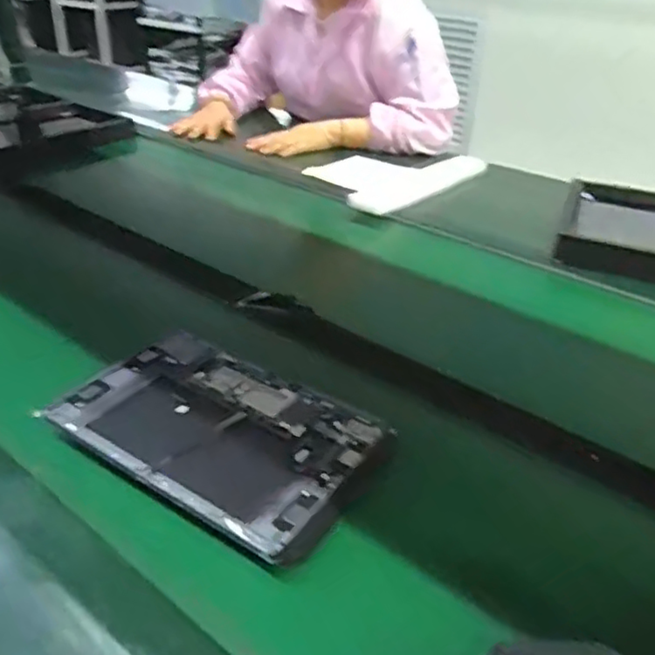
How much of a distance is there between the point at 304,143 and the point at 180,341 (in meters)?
0.76

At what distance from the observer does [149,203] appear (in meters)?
1.31

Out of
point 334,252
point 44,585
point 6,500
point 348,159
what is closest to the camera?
point 44,585

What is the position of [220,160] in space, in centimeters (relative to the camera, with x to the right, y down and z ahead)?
(-21.3, -33.2, 127.7)

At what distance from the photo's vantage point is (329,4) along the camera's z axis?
1.36 m

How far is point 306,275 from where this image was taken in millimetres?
1449

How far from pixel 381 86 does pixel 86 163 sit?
0.62 metres

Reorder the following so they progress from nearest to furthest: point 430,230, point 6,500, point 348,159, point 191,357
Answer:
point 6,500, point 191,357, point 430,230, point 348,159

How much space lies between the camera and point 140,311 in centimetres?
102.5

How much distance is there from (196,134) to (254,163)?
0.706 feet

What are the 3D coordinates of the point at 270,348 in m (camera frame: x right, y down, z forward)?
(-0.066, 0.024, 0.748)

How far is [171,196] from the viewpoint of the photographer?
4.255 feet

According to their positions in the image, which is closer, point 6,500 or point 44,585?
point 44,585

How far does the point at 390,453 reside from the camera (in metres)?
0.66

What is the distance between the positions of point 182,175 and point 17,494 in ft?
2.91

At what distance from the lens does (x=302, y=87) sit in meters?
1.42

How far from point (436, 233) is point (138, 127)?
69.4 centimetres

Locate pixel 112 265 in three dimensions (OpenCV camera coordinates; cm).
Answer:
(-35.2, -10.2, 105.5)

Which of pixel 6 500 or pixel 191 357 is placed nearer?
pixel 6 500

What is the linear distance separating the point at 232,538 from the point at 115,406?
0.19 meters

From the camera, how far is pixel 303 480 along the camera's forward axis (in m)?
0.50

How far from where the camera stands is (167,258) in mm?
984

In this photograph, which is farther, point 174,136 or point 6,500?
point 174,136
